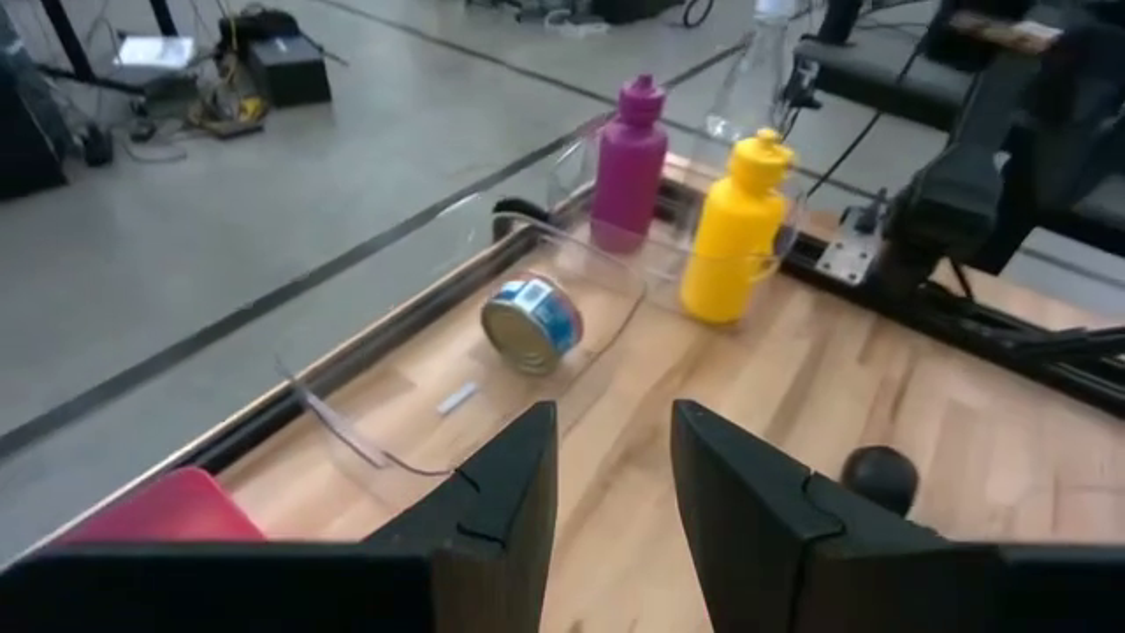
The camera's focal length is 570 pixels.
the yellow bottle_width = 7 centimetres.
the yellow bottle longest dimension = 19 centimetres.
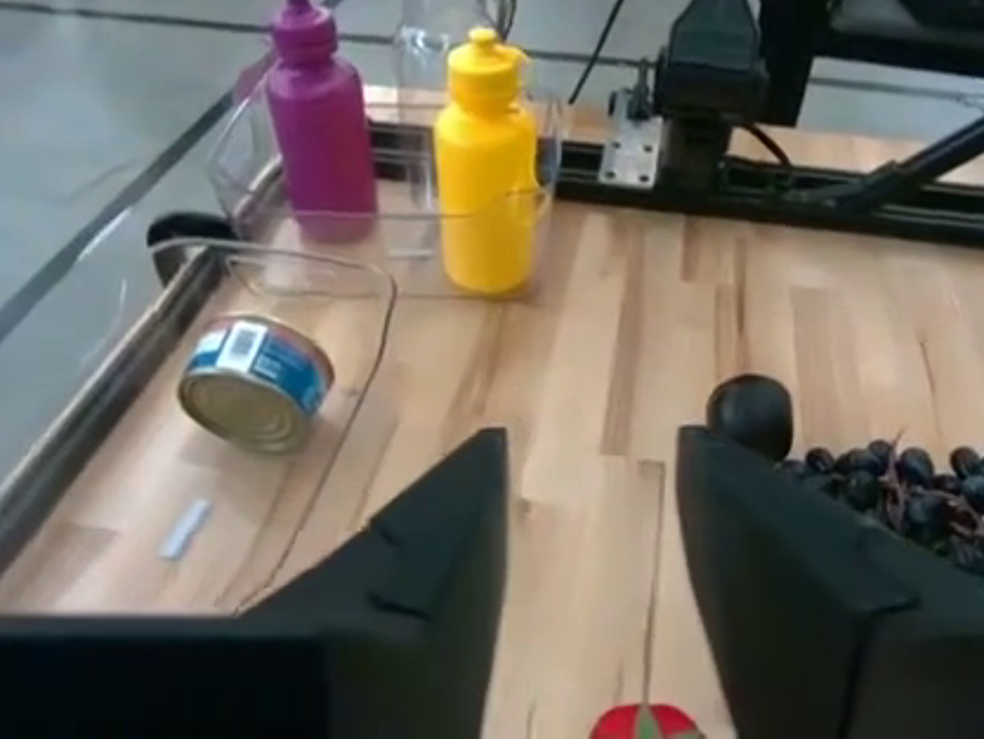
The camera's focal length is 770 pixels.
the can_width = 8 centimetres.
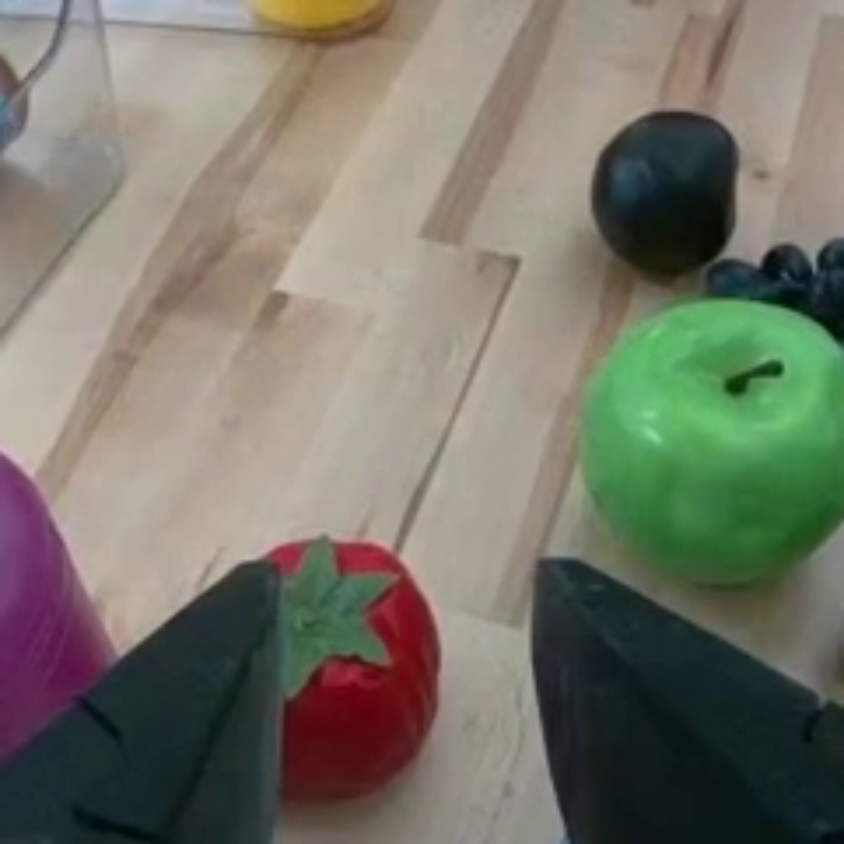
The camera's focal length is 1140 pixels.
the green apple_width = 8 centimetres.
